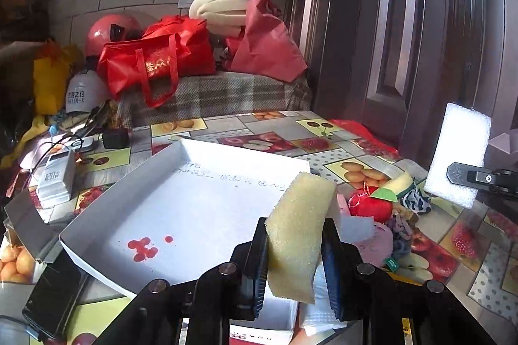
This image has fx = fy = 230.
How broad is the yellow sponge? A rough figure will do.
1in
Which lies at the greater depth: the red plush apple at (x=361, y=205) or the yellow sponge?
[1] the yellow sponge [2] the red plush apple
2
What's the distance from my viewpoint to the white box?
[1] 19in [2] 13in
2
